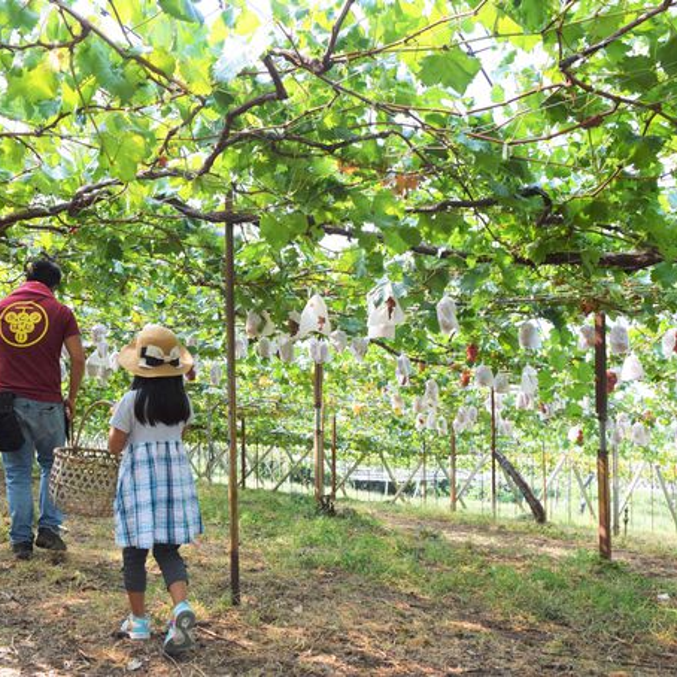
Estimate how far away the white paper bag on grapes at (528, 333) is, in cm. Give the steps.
Edge pixels: (529, 319), (529, 350)
True size: about 23.5 cm
Size in the image = 350 - 319 = 31 px
Focal length: about 750 px
Distance from the camera = focal length * true size / size in the image = 750 * 23.5 / 31 = 568.5 cm
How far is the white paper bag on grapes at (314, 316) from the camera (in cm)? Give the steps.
Edge pixels: (313, 294), (313, 334)
True size: about 23.6 cm
Size in the image = 334 - 294 = 40 px
Distance from the camera = focal length * true size / size in the image = 750 * 23.6 / 40 = 442.5 cm
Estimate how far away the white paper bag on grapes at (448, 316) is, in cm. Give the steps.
Edge pixels: (445, 295), (450, 336)
True size: about 25.6 cm
Size in the image = sqrt((450 - 445)^2 + (336 - 295)^2) = 41 px
Distance from the camera = focal length * true size / size in the image = 750 * 25.6 / 41 = 468.3 cm
